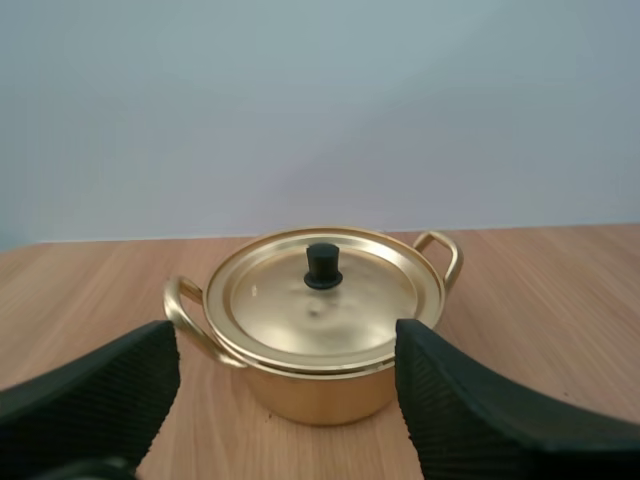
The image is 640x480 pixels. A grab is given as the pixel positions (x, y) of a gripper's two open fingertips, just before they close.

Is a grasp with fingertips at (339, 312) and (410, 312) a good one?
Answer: No

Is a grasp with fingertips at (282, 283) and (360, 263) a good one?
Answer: Yes

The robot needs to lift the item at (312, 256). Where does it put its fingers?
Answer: [[291, 275], [354, 275]]

